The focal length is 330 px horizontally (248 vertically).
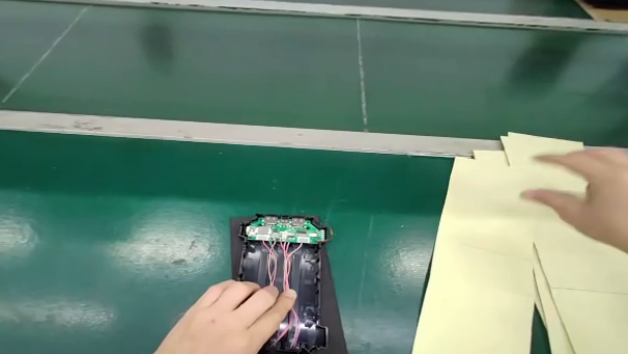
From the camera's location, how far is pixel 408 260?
0.342 m

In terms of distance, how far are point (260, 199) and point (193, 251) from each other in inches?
4.28

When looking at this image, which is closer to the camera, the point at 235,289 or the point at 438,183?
the point at 235,289

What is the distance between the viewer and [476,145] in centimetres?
48.6

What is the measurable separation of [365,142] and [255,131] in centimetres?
14.7

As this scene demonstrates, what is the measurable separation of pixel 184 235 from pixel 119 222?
0.244 ft

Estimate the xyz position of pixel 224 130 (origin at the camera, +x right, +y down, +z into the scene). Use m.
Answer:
(-0.125, -0.084, 0.457)

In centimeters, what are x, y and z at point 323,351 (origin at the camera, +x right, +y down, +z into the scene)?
(0.9, 20.1, 26.4)

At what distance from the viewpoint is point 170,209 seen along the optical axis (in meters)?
0.348

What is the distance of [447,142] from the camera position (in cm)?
48.5

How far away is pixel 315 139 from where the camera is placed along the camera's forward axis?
1.472 feet

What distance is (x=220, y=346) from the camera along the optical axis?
0.690 feet

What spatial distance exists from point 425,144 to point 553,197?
7.24 inches

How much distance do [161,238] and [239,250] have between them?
0.087 meters

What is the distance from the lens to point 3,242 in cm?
28.7

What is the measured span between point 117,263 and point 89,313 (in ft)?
0.207

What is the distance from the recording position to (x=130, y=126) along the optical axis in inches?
17.02

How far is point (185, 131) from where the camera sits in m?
0.438

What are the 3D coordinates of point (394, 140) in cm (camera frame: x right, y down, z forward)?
(10.3, -6.1, 46.9)

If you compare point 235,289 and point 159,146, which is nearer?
point 235,289
